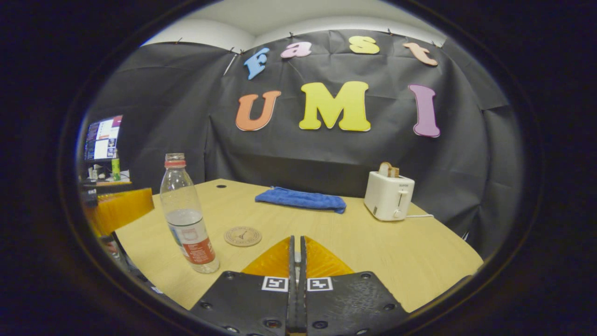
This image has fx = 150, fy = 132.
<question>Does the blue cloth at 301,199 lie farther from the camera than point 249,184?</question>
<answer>No</answer>
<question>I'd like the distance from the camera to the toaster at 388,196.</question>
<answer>~43.6 cm</answer>
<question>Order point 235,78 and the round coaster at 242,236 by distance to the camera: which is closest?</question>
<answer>The round coaster at 242,236</answer>
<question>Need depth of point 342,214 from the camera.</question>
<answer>~51.9 cm</answer>
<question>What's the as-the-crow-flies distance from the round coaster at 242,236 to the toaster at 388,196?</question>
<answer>~45.4 cm</answer>
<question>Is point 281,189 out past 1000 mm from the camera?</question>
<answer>No</answer>
